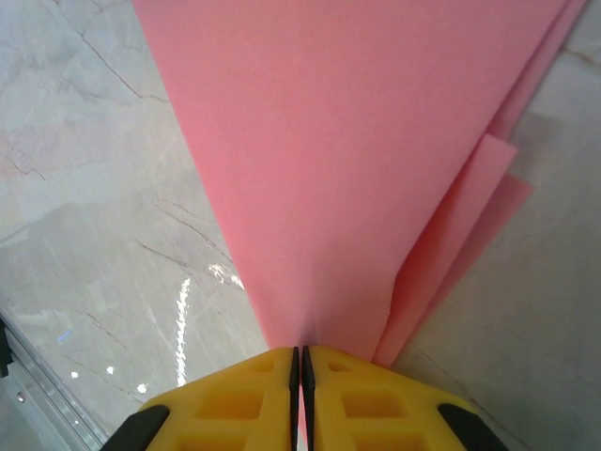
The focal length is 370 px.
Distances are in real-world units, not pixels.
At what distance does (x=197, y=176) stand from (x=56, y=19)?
0.074 metres

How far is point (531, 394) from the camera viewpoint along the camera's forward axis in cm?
6.3

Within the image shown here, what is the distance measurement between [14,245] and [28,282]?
0.024 metres

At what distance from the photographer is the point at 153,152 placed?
0.106 m

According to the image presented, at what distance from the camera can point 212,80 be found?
0.082 m

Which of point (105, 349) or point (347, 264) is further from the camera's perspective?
point (105, 349)

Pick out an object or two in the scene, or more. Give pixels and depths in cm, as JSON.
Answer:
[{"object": "paper", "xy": [329, 141], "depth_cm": 6.8}]

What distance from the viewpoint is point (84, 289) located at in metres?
0.171

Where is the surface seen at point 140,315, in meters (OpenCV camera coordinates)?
(-0.061, 0.035, 0.144)

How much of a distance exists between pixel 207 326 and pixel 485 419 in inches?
3.18

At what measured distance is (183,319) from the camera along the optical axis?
0.411 ft

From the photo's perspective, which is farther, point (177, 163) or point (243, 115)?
point (177, 163)

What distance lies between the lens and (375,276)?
0.072 meters

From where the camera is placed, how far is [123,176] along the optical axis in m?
0.120

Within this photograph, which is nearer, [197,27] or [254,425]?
[254,425]

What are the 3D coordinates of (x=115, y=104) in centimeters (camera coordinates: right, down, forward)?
(-5.5, -3.7, 11.1)

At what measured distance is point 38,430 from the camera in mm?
339

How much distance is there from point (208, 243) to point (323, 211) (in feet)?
0.142
